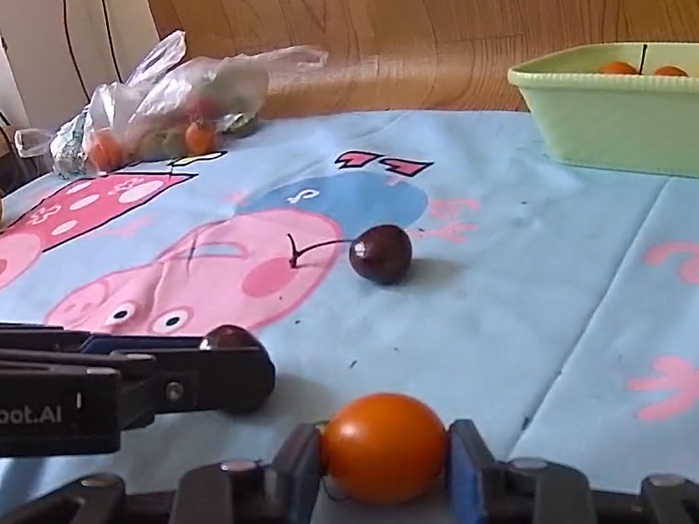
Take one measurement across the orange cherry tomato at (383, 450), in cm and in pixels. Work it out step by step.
Actual span ≈ 2.6 cm
Edges: (383, 392), (383, 505)
Apparent span = 505 - 392 = 113 px
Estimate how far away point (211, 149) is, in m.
0.555
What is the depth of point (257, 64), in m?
0.566
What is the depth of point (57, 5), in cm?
74.8
